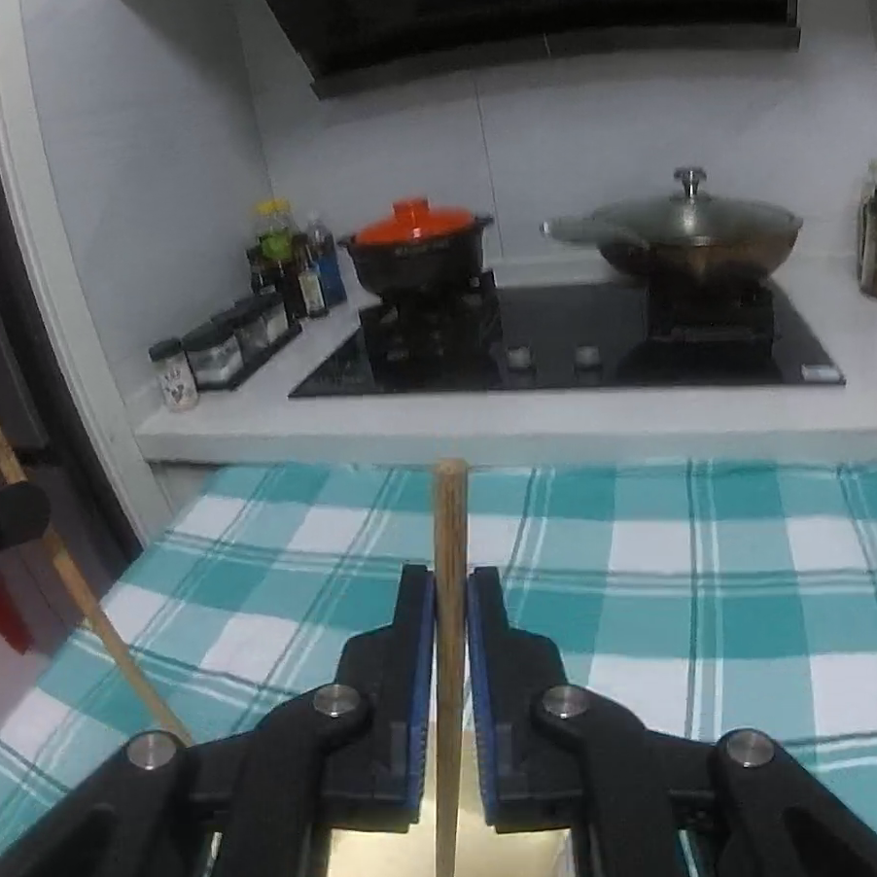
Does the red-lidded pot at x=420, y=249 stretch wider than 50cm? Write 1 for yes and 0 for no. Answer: 0
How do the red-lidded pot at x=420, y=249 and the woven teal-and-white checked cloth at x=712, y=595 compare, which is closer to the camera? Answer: Checking the red-lidded pot at x=420, y=249 against the woven teal-and-white checked cloth at x=712, y=595, the one with less depth is the woven teal-and-white checked cloth.
